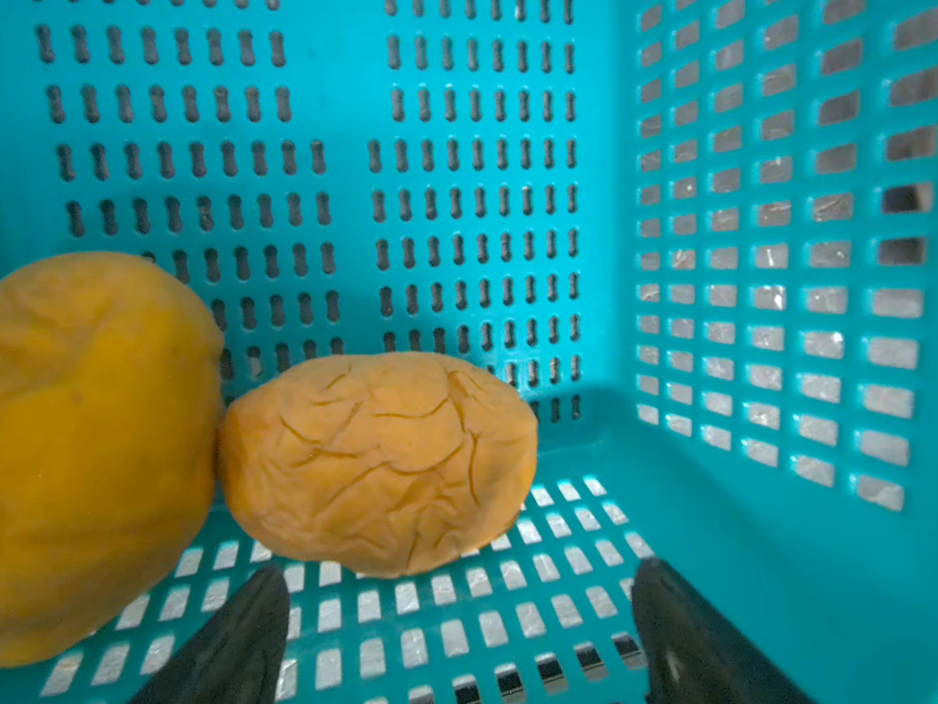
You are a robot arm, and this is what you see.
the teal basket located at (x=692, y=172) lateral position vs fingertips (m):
0.074 right
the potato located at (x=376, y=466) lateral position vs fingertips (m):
0.020 left
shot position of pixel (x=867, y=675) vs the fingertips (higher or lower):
lower
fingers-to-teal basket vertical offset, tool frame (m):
0.065 up
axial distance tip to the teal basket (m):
0.087
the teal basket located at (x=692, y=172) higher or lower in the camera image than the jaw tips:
higher
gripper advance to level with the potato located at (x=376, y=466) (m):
0.025
